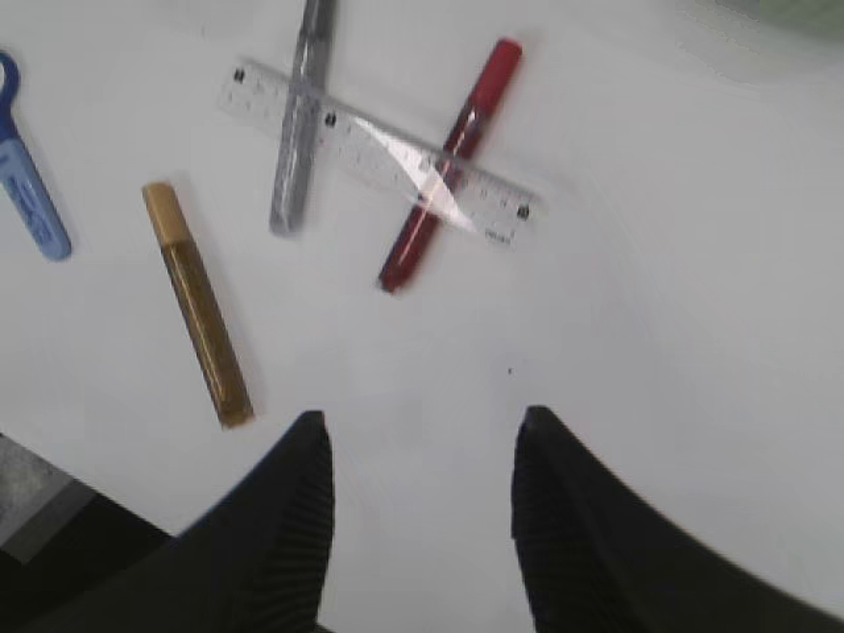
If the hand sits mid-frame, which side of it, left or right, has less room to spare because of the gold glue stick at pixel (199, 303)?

left

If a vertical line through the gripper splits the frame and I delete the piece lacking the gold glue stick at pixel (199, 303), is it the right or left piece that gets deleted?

right

